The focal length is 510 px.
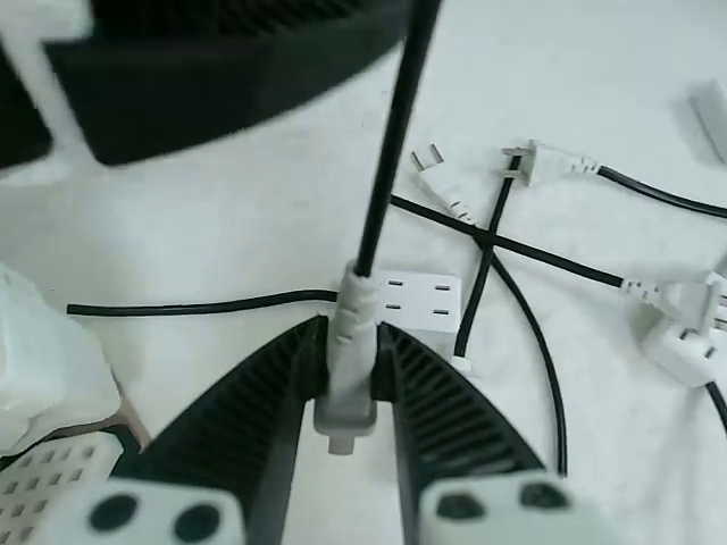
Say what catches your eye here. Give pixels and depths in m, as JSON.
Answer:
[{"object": "plug", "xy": [344, 382], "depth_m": 0.127}]

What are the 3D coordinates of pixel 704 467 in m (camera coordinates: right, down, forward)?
(0.144, 0.084, 0.222)

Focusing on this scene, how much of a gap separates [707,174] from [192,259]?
28.5 centimetres

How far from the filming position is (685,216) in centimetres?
27.5

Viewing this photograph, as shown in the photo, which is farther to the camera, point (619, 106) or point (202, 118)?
point (619, 106)

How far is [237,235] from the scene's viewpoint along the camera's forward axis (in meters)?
0.274

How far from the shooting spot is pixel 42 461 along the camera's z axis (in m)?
0.207

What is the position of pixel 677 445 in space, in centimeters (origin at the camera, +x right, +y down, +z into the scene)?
(13.4, 7.6, 22.6)

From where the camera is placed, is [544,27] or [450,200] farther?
[544,27]

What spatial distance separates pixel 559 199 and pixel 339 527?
198 millimetres

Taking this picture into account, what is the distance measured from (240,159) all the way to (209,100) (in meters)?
0.239

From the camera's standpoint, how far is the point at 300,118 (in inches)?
12.10

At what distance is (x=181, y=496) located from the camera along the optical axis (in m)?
0.074

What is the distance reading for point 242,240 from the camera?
0.273 m

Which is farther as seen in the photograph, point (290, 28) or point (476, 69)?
point (476, 69)

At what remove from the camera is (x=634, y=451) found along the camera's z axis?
226 mm

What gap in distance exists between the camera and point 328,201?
0.283 metres

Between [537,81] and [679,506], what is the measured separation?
0.240 meters
